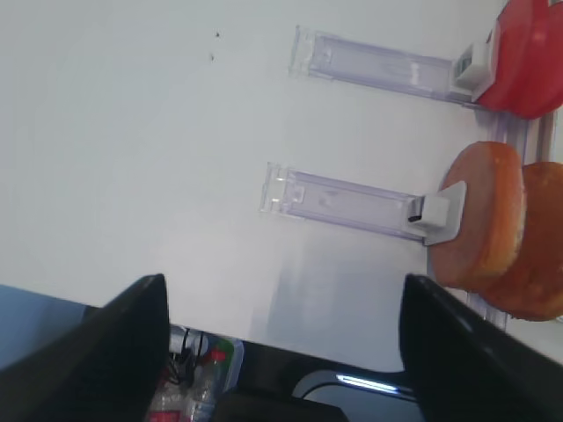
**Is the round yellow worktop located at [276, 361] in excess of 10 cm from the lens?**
This photo doesn't show any round yellow worktop.

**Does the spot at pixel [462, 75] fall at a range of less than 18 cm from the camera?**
no

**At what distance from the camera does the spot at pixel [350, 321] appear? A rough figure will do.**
Somewhere near 31 cm.

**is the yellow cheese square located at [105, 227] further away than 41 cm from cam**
This image doesn't seem to have a yellow cheese square in it.

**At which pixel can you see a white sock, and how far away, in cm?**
No white sock in view, so I can't say.

